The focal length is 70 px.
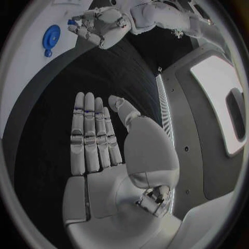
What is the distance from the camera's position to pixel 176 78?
1.641m

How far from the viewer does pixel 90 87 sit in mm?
614

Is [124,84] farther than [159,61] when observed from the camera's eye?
No

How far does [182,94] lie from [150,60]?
1.759 meters

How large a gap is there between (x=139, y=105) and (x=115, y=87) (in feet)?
1.609

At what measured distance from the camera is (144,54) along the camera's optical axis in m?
2.109

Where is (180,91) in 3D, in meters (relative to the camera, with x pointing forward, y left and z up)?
(1.447, -1.567, 0.706)

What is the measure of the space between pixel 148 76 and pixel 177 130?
1531 mm

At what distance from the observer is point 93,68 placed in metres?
0.679

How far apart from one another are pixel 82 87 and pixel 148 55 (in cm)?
277.3

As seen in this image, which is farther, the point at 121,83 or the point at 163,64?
the point at 163,64

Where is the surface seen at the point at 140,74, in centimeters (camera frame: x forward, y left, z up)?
(152.6, -42.1, 97.6)

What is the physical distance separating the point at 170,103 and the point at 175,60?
162.8 centimetres

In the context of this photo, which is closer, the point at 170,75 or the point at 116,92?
the point at 116,92

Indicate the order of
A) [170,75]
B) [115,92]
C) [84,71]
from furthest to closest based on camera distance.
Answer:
[170,75]
[115,92]
[84,71]

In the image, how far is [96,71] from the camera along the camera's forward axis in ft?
2.320

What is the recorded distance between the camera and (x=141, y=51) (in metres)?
2.051

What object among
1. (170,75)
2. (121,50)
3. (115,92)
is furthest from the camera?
(170,75)

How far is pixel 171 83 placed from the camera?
5.984 feet

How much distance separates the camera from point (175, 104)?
4.994 ft

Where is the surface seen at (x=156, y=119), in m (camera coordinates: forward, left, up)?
(1.539, -0.802, 0.077)

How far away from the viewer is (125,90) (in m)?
0.983

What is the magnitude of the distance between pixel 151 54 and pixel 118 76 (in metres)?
2.218
